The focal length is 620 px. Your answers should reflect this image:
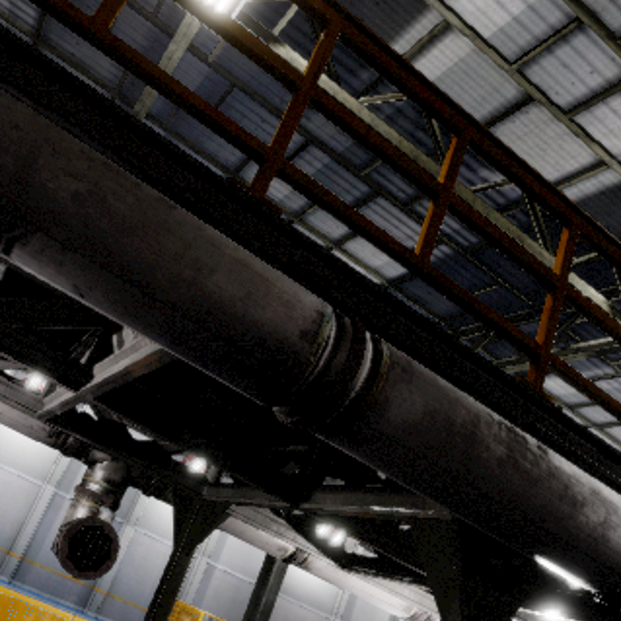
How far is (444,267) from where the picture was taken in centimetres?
1171

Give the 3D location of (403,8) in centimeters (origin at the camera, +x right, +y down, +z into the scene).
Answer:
(100, -343, 771)

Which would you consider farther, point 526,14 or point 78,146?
point 526,14

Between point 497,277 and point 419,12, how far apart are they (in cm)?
503

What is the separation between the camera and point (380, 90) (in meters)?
8.79

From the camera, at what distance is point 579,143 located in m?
8.62

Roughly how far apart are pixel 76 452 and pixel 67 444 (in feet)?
0.46

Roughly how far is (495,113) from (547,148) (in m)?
0.86

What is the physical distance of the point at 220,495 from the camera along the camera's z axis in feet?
20.8

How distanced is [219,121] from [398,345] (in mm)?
1451

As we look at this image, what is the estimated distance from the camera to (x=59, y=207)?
1.95 m

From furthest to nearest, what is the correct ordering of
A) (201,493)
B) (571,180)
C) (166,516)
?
(166,516)
(571,180)
(201,493)

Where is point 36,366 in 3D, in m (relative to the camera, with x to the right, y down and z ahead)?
(-1.93, 0.40, 4.11)

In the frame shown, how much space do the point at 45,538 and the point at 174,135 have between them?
20790 mm

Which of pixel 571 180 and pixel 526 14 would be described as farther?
pixel 571 180

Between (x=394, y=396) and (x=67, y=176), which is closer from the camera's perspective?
(x=67, y=176)

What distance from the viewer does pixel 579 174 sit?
9029 millimetres

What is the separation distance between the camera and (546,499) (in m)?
2.84

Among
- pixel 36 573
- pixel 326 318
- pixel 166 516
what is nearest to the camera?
pixel 326 318

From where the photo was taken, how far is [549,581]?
5324 millimetres

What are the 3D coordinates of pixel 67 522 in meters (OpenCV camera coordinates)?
(-2.53, 2.21, 6.00)

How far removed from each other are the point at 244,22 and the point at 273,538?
5.84 m

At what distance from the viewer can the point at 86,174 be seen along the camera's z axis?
202 cm
